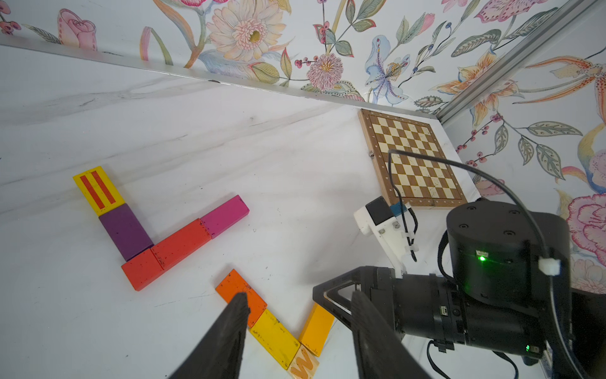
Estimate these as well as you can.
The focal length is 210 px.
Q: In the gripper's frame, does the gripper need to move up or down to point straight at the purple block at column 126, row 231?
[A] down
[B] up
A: A
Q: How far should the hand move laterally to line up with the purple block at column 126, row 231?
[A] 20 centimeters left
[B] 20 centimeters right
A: A
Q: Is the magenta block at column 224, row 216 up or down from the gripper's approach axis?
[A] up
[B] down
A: B
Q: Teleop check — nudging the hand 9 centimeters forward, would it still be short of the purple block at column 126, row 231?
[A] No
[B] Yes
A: B
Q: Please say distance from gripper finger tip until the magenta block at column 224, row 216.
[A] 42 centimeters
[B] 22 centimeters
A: B
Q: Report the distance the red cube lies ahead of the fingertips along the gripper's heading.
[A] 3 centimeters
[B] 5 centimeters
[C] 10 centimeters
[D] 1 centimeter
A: C
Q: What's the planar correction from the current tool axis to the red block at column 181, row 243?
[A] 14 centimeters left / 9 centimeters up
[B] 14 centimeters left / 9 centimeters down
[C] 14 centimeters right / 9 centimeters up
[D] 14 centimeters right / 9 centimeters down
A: B
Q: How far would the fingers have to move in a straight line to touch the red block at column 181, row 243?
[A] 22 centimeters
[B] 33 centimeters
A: A
